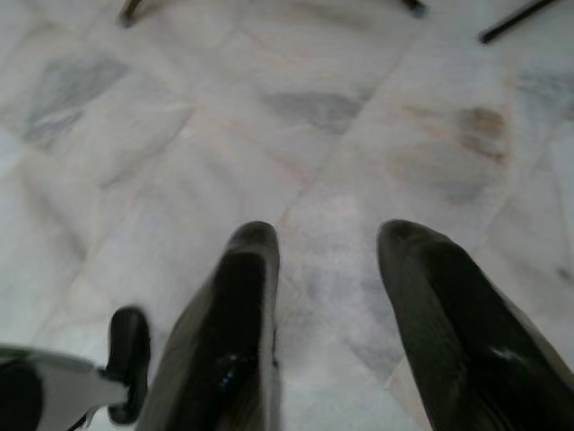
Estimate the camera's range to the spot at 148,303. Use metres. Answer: 0.656 m
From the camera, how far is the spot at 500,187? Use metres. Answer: 0.671 m
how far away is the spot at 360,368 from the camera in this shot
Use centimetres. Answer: 61.3 cm
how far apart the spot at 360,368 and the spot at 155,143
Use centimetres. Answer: 57.3 cm
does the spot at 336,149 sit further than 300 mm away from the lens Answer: yep
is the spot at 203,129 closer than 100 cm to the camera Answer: yep
